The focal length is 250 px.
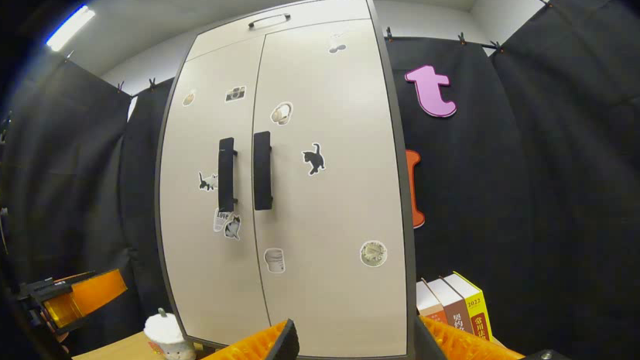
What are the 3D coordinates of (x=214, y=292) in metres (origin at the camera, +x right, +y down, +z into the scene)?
(-0.221, 0.246, 0.419)

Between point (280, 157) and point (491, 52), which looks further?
point (491, 52)

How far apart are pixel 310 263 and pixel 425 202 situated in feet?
1.783

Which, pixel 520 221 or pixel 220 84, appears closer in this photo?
pixel 220 84

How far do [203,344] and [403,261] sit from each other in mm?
506

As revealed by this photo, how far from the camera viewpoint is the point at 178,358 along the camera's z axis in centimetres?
38.1

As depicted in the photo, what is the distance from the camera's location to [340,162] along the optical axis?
15.61 inches

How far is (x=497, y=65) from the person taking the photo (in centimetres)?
80.6

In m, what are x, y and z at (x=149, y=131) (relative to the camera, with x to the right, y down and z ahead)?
(-0.764, -0.266, 0.895)

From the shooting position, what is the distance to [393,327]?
13.17 inches

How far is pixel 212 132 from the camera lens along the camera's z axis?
1.533ft

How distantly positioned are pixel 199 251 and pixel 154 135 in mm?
781

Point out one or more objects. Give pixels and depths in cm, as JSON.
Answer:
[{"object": "shoe cabinet", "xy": [318, 230], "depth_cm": 38.8}]

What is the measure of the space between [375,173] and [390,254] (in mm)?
146

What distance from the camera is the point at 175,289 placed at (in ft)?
1.454

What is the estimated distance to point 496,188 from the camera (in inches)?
27.69

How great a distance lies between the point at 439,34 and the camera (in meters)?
1.080

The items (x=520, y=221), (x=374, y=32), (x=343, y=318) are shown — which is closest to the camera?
(x=343, y=318)
